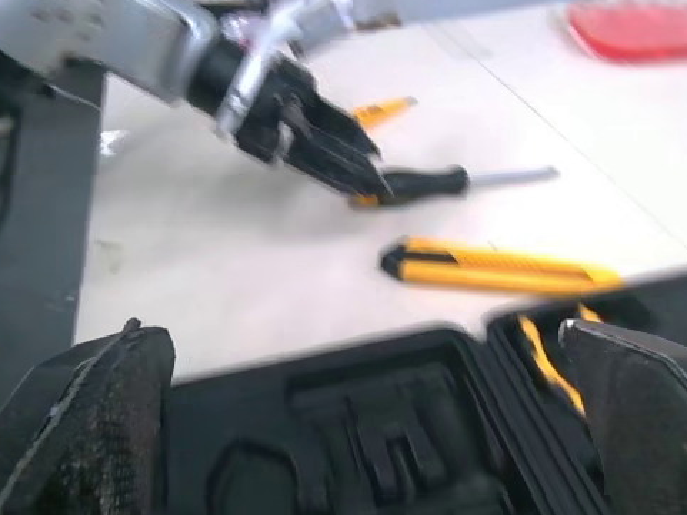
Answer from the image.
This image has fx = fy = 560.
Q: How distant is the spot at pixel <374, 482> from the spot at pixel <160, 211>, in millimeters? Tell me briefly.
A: distance from the spot at pixel <160, 211> to the spot at pixel <374, 482> is roughly 280 millimeters
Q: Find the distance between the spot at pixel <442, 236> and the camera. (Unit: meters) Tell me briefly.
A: The range from the camera to the spot at pixel <442, 236> is 0.382 meters.
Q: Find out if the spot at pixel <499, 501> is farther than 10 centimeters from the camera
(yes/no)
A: yes
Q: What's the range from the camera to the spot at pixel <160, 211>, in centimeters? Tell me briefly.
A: From where the picture was taken, the spot at pixel <160, 211> is about 42.9 centimeters away.
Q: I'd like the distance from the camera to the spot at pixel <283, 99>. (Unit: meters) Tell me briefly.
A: The spot at pixel <283, 99> sits 0.335 meters from the camera.
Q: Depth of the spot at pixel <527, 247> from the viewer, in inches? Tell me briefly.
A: The z-distance from the camera to the spot at pixel <527, 247> is 14.5 inches.
